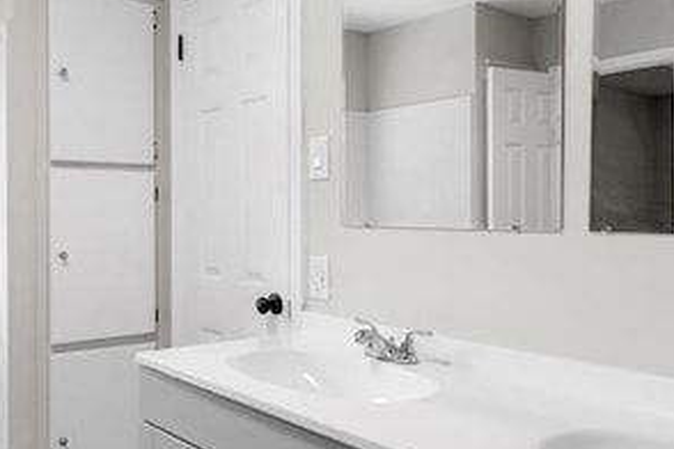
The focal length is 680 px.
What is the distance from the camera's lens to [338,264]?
79.8 inches

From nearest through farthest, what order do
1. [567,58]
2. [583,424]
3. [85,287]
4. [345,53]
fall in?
[583,424], [567,58], [345,53], [85,287]

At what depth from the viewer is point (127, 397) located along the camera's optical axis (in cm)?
262

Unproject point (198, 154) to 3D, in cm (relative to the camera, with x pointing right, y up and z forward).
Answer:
(-55, 27, 259)

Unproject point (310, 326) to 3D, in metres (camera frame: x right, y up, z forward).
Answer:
(-0.09, -0.31, 2.07)

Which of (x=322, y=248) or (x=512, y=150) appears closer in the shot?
(x=512, y=150)

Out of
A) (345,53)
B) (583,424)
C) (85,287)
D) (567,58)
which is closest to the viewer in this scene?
(583,424)

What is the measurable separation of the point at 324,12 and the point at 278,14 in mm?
215

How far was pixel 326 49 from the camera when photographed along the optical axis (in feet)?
6.76

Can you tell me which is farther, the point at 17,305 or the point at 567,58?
the point at 17,305

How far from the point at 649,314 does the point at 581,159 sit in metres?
0.34

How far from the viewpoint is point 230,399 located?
56.1 inches

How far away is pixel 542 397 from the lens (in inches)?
58.4

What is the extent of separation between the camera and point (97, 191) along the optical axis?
100 inches

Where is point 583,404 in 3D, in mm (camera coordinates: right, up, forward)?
(467, -354, 1444)

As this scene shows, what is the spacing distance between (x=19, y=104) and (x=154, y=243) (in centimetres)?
77

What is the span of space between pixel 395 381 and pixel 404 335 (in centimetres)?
16

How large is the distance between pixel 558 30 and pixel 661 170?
0.37 metres

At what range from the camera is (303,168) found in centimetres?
213

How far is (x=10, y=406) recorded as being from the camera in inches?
91.5

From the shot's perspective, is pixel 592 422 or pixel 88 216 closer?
pixel 592 422

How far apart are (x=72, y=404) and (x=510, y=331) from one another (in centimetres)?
168

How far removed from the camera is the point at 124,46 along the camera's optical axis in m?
2.62
